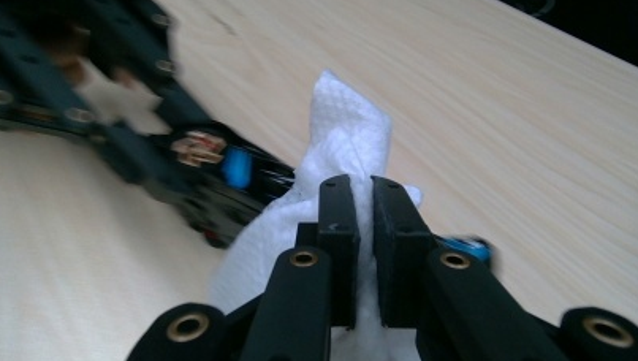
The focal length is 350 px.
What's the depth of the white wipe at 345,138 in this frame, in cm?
12.1
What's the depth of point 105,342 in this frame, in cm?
14.4
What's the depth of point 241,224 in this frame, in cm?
14.9
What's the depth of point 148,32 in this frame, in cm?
15.4
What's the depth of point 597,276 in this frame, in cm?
18.9
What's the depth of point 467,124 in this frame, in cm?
26.4
